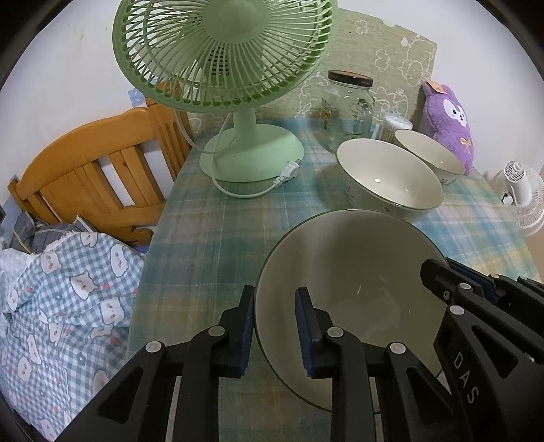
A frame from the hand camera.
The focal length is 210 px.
### Verify: pixel x=443, y=291 has smaller depth from the camera than the medium bowl located at x=388, y=179.
(a) Yes
(b) No
(a)

### What is the distance between the table located at x=218, y=238 and the medium bowl located at x=388, y=179, measured point to point?
(a) 6.1 centimeters
(b) 11.5 centimeters
(c) 21.7 centimeters
(d) 41.1 centimeters
(c)

### How distant is pixel x=106, y=197 from the large bowl located at x=347, y=269?
(a) 67.3 centimeters
(b) 34.4 centimeters
(a)

### please estimate depth for the table located at x=218, y=238
(a) 22.2 centimeters
(b) 45.9 centimeters
(a)

